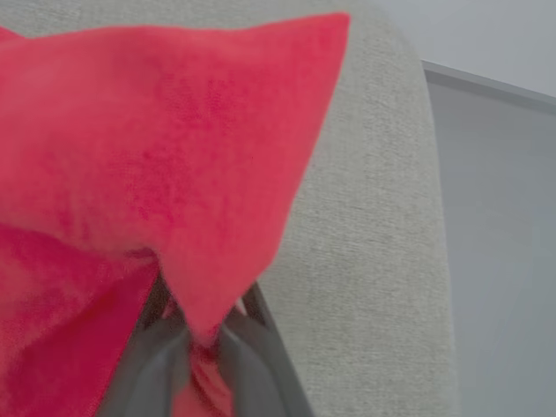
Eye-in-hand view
From this vantage point, how far off is the point at (393, 253)?
(1) 27.7 cm (2) 47.4 cm
Answer: 1
Tell me the distance from the camera to the point at (337, 177).
(1) 28.4 cm (2) 60.2 cm (3) 41.4 cm
Answer: 1
How far off is the point at (315, 360) from whoever took this picture?
(1) 94.7 cm (2) 23.6 cm (3) 11.8 cm (4) 47.3 cm
Answer: 2
Work out how far the point at (331, 252) is from the camera's viewpoint.
(1) 16.9 cm (2) 41.5 cm (3) 64.9 cm (4) 26.5 cm
Answer: 4
What depth does the camera see the point at (29, 22) at?
(1) 14.8 cm (2) 23.0 cm
Answer: 2
Using depth, how far is the point at (331, 252) from the point at (315, 360)?
(1) 11.2 cm (2) 6.1 cm
Answer: 2
